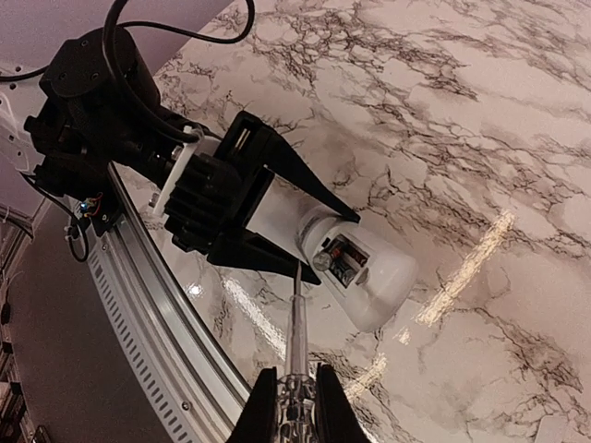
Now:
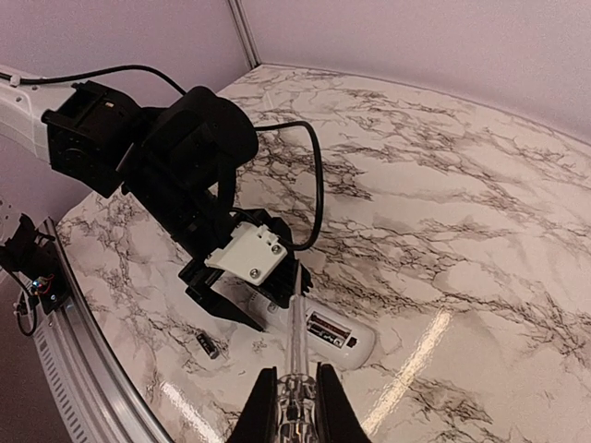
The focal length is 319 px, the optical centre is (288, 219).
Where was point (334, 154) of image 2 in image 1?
[428, 40]
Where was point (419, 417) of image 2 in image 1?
[515, 374]
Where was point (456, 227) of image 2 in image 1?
[573, 150]
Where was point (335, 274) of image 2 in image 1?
[439, 190]
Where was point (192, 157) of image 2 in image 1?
moved
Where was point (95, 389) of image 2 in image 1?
[157, 320]
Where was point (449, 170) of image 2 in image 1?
[563, 77]
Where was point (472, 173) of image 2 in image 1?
[588, 87]
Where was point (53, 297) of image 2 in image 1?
[104, 217]
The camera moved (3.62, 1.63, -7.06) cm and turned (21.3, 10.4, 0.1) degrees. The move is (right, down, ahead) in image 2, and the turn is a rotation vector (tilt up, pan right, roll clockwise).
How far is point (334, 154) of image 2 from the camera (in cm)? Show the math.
Match in image 1: (428, 40)
Lens distortion: too large to triangulate
Depth ≈ 49.8 cm
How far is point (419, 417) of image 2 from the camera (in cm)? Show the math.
Match in image 1: (515, 374)
Lens distortion: too large to triangulate
Depth ≈ 23.6 cm
